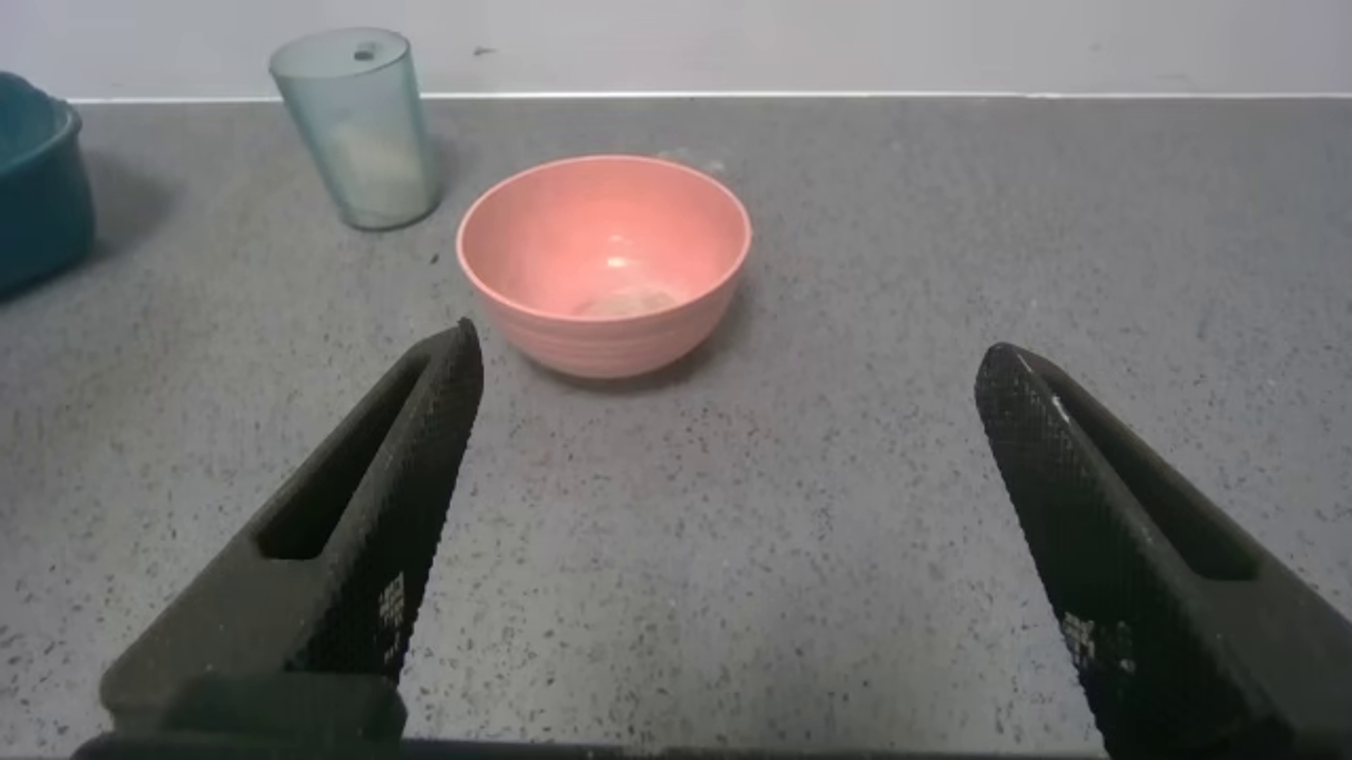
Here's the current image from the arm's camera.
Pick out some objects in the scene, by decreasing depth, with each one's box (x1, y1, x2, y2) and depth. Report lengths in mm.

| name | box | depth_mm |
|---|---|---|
| pink bowl | [456, 156, 752, 378] | 417 |
| translucent plastic cup | [270, 27, 442, 230] | 408 |

